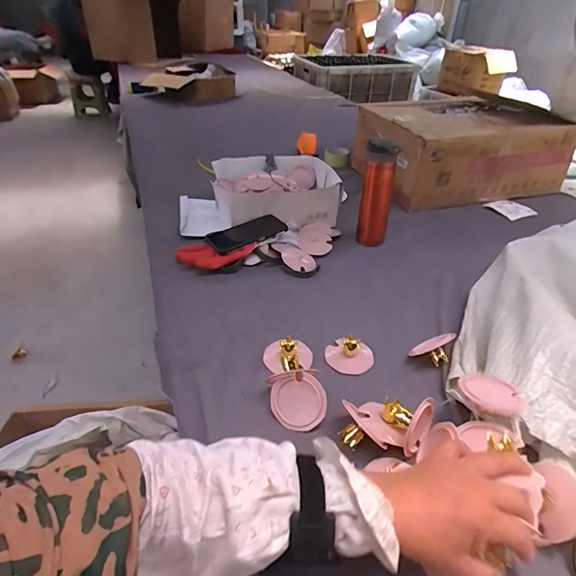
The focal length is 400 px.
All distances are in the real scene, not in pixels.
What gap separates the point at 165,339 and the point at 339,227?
513 mm

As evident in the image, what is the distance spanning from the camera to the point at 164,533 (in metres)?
0.29

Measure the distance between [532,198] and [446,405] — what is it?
2.972 feet

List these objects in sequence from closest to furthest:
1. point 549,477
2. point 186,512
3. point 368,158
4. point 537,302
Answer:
point 186,512 → point 549,477 → point 537,302 → point 368,158

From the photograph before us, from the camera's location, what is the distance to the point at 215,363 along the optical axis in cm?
63.9

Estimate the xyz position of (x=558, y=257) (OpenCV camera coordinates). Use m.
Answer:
(0.482, -0.054, 0.713)

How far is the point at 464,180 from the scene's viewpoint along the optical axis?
106.5 cm

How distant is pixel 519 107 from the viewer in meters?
1.30

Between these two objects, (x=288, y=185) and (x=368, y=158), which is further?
(x=288, y=185)

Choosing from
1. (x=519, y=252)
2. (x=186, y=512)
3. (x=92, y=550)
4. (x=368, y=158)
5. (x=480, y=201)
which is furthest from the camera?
(x=480, y=201)

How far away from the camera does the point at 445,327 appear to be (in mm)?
693

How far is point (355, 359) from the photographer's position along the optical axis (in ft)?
2.04

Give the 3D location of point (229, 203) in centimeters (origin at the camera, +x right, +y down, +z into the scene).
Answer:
(-13.8, -19.8, 93.9)

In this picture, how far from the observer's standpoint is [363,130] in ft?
4.16

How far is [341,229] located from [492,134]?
0.50m

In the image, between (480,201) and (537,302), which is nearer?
(537,302)

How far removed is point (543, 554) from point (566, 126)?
109.8 cm

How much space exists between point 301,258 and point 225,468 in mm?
578

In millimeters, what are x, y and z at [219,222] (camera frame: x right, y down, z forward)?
(-158, -151, 928)

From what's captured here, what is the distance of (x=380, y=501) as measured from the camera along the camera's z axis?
1.013 feet

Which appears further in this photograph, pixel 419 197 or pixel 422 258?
pixel 419 197

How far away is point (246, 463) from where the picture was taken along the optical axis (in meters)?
0.32

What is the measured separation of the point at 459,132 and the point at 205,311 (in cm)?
84.1
